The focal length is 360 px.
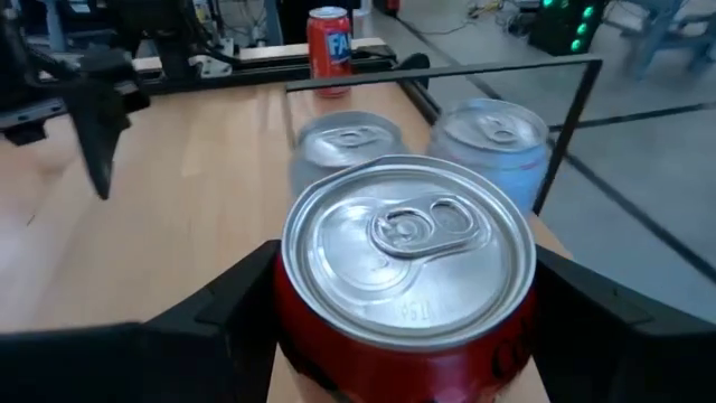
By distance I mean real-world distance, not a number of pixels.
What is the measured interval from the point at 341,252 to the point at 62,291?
347mm

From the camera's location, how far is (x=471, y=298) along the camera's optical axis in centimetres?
7.4

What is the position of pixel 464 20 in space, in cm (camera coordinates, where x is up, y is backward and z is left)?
(186.8, -370.2, -113.3)

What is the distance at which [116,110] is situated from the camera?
0.26 metres

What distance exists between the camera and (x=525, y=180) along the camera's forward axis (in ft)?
0.60

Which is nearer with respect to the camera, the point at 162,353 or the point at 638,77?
the point at 162,353

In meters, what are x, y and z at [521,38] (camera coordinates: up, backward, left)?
(1.492, -3.278, -1.528)

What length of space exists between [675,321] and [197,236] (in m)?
0.36

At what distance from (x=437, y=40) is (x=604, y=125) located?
5.728 ft

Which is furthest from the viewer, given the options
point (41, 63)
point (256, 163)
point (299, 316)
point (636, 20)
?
point (636, 20)

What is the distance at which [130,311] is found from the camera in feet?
0.97

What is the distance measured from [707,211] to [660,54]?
209.6 centimetres

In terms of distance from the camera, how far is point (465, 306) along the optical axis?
2.86 inches

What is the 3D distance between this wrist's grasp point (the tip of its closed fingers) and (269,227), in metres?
0.28

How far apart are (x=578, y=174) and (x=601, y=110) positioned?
799mm

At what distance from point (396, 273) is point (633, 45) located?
3964 mm

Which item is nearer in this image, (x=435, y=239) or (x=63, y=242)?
(x=435, y=239)

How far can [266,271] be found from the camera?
0.09m

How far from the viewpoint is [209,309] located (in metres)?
0.07

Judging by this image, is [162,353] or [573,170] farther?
[573,170]

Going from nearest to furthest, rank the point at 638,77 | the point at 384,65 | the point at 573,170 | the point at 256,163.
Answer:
1. the point at 256,163
2. the point at 384,65
3. the point at 573,170
4. the point at 638,77

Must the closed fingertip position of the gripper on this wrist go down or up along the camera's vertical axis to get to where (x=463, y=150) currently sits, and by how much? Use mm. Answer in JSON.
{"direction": "up", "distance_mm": 44}

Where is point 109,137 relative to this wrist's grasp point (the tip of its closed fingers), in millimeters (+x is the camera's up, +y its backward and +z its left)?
(66, -152, 190)

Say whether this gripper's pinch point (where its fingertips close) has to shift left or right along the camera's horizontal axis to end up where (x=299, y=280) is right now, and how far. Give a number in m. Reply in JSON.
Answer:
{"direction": "left", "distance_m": 0.022}

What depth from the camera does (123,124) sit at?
272mm

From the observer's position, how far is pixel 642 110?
2.19m

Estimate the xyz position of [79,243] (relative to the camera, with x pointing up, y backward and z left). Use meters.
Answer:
(-0.041, -0.354, 0.273)
